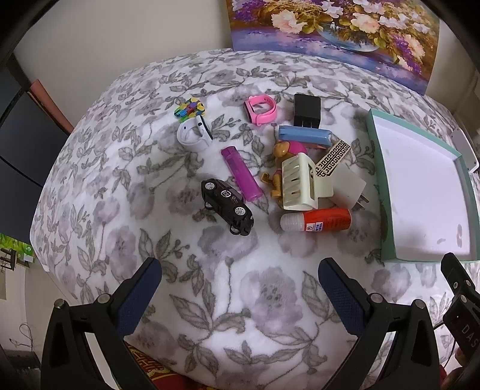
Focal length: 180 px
### To crop this photo so the purple lighter at pixel (241, 173) stays in but the red glue bottle at pixel (316, 220) is cut off, which side should I trim from, right or left?
right

### Suppose the image is cut down the middle and the two halves trade places. Would the red glue bottle at pixel (316, 220) then sit in the right-hand half?
no

### Which way would a fan aimed from the black toy car at pixel (226, 206) at the cream clip at pixel (299, 182) push the air, left or right as seen by the camera?
right

